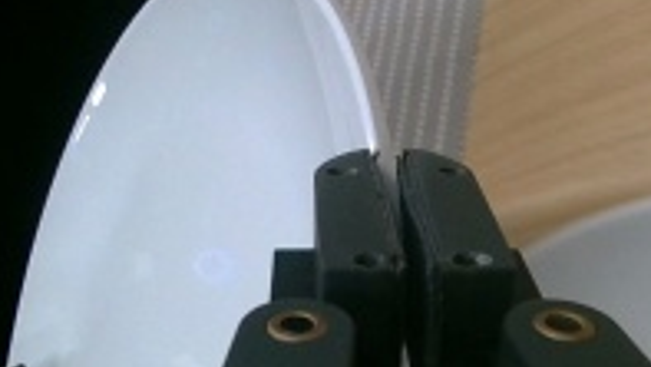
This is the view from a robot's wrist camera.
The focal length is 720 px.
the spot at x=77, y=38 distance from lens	109.3 centimetres.
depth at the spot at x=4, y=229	105.8 centimetres.
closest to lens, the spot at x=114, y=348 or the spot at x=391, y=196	The spot at x=391, y=196.
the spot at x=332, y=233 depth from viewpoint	8.3 centimetres.
